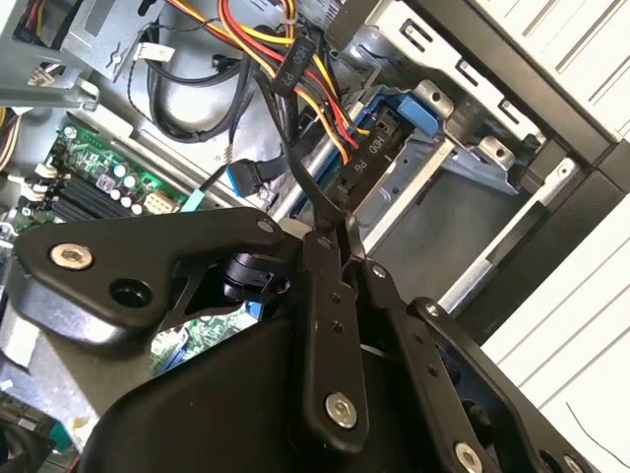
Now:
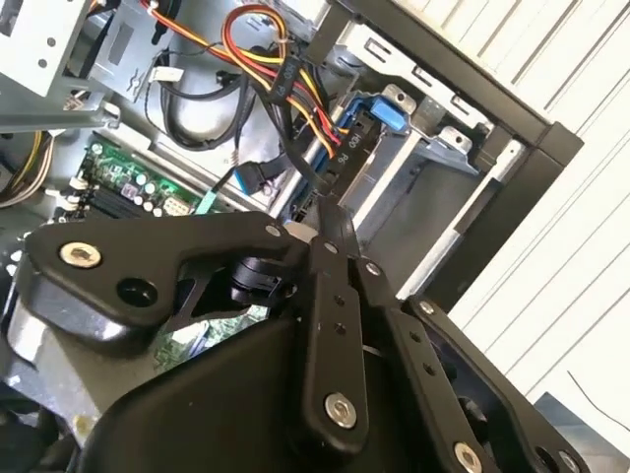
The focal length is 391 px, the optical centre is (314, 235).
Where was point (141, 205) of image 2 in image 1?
[118, 200]
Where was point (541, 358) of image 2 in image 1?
[543, 386]
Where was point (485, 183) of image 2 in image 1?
[528, 207]
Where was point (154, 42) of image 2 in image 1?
[140, 13]
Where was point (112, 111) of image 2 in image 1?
[90, 91]
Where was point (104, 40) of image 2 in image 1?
[81, 6]
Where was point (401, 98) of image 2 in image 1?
[436, 97]
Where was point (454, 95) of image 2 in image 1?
[503, 98]
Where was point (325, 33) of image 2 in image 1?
[350, 11]
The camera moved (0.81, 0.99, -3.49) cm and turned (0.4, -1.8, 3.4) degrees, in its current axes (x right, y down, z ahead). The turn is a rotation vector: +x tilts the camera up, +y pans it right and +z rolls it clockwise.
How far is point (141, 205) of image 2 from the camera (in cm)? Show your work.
In image 1: (118, 200)
Lens distortion: small
Without the rotation = (118, 200) rotated by (-0.4, 1.8, -3.4) degrees = (132, 214)
Disparity in x = 132 - 141 = -9 px, too small to triangulate
Depth by eye ≈ 33.7 cm
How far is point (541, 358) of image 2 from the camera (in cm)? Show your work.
In image 1: (543, 386)
Lens distortion: small
Without the rotation = (543, 386) rotated by (-0.4, 1.8, -3.4) degrees = (569, 378)
Disparity in x = 569 - 541 = 28 px
Pixels from centre = 569 - 314 = 255 px
Depth = (focal length × move right - pixels from centre × move ahead) / disparity = (391 × 0.81 - 255 × (-3.49)) / 28 = (316.71 - (-889.95)) / 28 = 1206.66 / 28 = 43.1 cm
